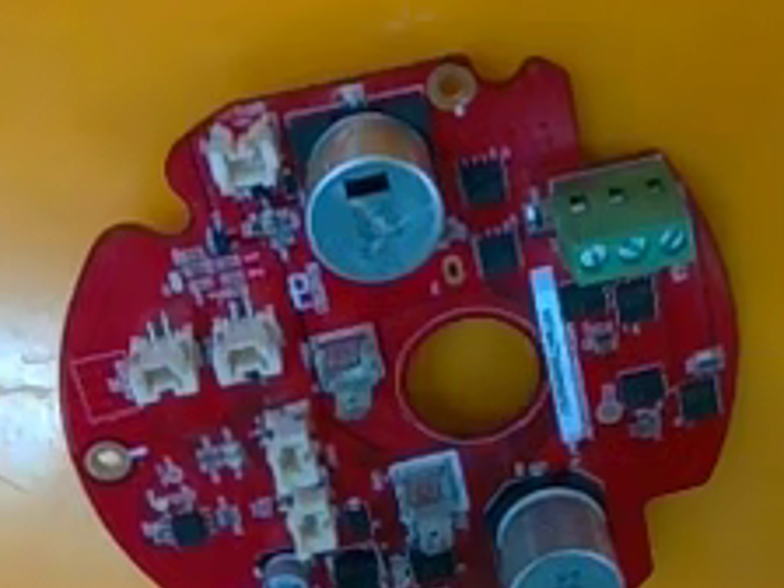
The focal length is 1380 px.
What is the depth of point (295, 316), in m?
0.180
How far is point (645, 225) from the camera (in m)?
0.170
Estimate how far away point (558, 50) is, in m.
0.179
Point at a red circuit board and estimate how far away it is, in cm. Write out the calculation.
Location: (194, 495)
Opposite edges: (66, 437), (726, 290)
Size in pixels = √((726 - 66)² + (437 - 290)²) = 676 px
Physical size ≈ 9.1 cm
Depth = focal length · physical size / size in pixels = 1380 · 9.1 / 676 = 18.6 cm
